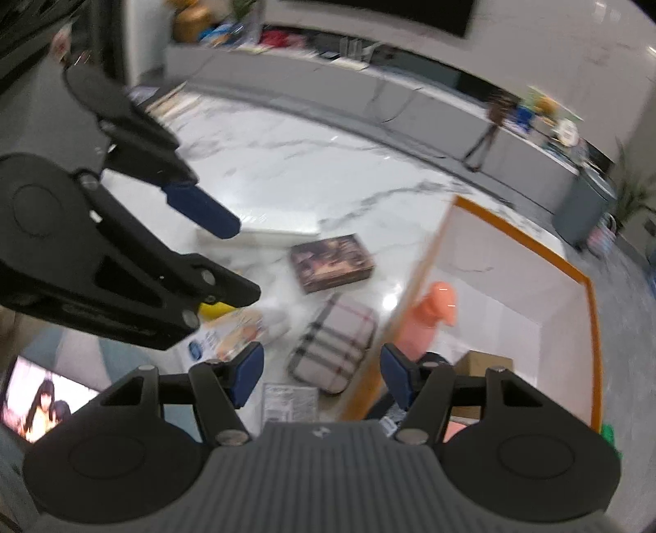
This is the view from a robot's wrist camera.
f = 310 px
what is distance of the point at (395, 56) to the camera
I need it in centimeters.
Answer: 151.1 centimeters
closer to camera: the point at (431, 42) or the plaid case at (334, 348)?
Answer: The plaid case at (334, 348)
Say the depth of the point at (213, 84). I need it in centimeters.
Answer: 191.3 centimeters
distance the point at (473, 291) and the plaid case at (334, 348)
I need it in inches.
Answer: 8.7 inches
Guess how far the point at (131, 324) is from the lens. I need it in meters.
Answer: 0.080 meters
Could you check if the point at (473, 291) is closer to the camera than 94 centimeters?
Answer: Yes
